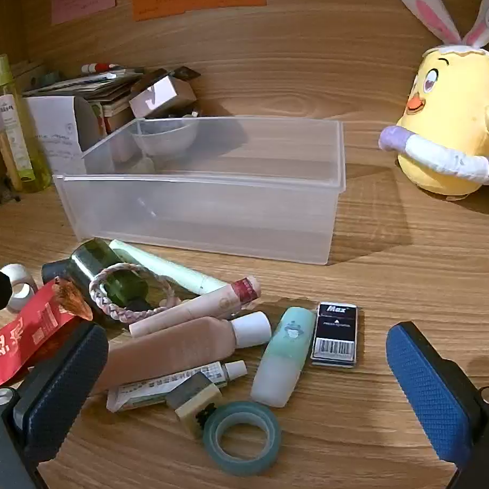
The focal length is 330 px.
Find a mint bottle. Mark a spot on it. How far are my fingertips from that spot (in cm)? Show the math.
Where the fingertips would meet: at (249, 324), depth: about 12.9 cm
Mint bottle: at (285, 362), depth: about 18.3 cm
Forward = object depth - fingertip depth = 18.3 - 12.9 = 5.4 cm
Right of the fingertips: about 2.2 cm
Down from the fingertips: about 3.9 cm
Straight-line distance = sqrt(forward^2 + right^2 + down^2) = sqrt(5.4^2 + 2.2^2 + 3.9^2) = 7.0 cm
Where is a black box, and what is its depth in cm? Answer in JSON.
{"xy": [336, 334], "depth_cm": 20.4}
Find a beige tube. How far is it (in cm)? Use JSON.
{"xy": [178, 346], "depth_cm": 18.2}
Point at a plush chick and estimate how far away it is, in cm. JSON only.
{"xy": [456, 119], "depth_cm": 26.4}
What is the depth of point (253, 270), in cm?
27.1
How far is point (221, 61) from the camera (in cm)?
44.0
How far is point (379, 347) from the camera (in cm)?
19.8
